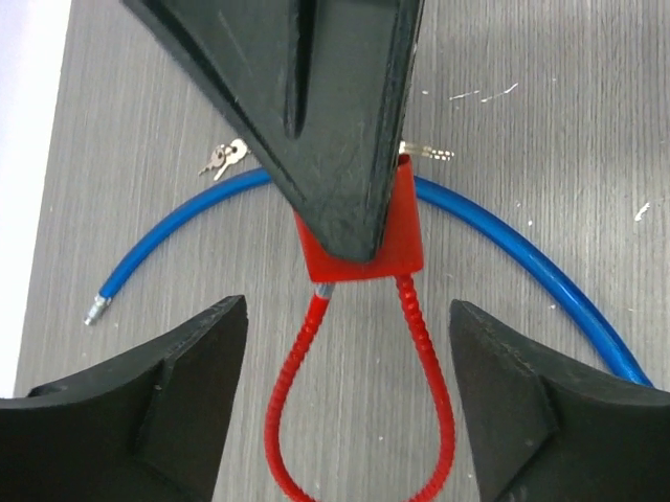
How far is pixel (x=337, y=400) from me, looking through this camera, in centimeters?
27.8

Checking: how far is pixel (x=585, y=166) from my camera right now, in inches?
8.8

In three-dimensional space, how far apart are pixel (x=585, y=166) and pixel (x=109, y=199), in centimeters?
38.7

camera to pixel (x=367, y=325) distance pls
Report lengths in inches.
10.8

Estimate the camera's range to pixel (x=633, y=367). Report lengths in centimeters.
19.6

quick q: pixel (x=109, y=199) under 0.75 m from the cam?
yes

